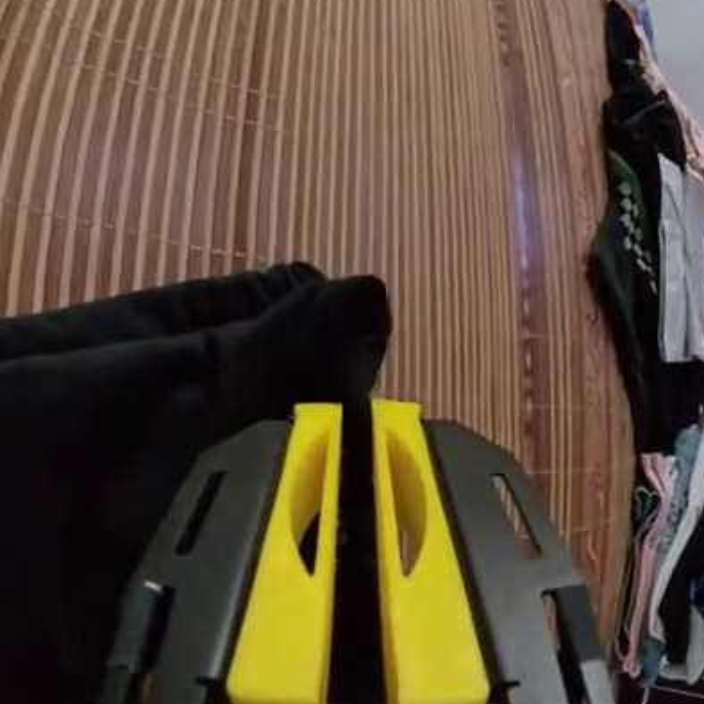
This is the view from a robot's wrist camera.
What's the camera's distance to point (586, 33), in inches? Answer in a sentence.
Along the camera's viewing axis, point (586, 33) is 43 in out.
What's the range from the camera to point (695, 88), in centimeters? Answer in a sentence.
Relative to the camera, point (695, 88) sits at a depth of 417 cm.
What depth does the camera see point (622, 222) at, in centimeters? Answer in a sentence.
Relative to the camera, point (622, 222) sits at a depth of 99 cm.
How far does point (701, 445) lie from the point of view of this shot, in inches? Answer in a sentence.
The estimated depth of point (701, 445) from the camera is 45 in.
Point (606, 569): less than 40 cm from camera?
no
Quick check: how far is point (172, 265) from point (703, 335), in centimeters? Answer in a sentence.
In the real scene, point (172, 265) and point (703, 335) are separated by 140 cm, point to point.
